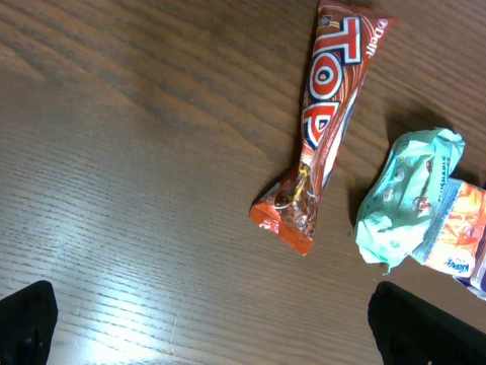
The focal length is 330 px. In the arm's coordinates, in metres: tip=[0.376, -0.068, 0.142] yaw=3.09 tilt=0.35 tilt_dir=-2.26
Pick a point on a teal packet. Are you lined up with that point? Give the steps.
Teal packet: at (397, 212)
Going straight down, the gripper lands at: (166, 193)
Gap right in the image ≈ 0.166 m
Gap up in the image ≈ -0.011 m
Image right, in the arm's axes = (cos(yaw), sin(yaw)) = (cos(3.09), sin(3.09)) = (-0.999, 0.052)
Image up, in the arm's axes = (-sin(yaw), cos(yaw)) = (-0.052, -0.999)
Move = gap right × image right + gap up × image up = 0.166 × (-0.999, 0.052) + (-0.011) × (-0.052, -0.999) = (-0.165, 0.020) m
Goal = tip + move = (0.376, -0.068) + (-0.165, 0.020) = (0.211, -0.048) m
Length of the move = √((-0.165)² + 0.020²) = 0.166 m
Lined up (within 0.02 m)? 0.166 ≥ 0.02, so no
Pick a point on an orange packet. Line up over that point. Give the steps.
Orange packet: at (352, 26)
Going straight down, the gripper lands at: (166, 193)
Gap right in the image ≈ 0.120 m
Gap up in the image ≈ 0.115 m
Image right, in the arm's axes = (cos(yaw), sin(yaw)) = (cos(3.09), sin(3.09)) = (-0.999, 0.052)
Image up, in the arm's axes = (-sin(yaw), cos(yaw)) = (-0.052, -0.999)
Move = gap right × image right + gap up × image up = 0.120 × (-0.999, 0.052) + 0.115 × (-0.052, -0.999) = (-0.126, -0.109) m
Goal = tip + move = (0.376, -0.068) + (-0.126, -0.109) = (0.250, -0.177) m
Length of the move = √((-0.126)² + (-0.109)²) = 0.167 m
Already lined up (within 0.02 m)? 0.167 ≥ 0.02, so no
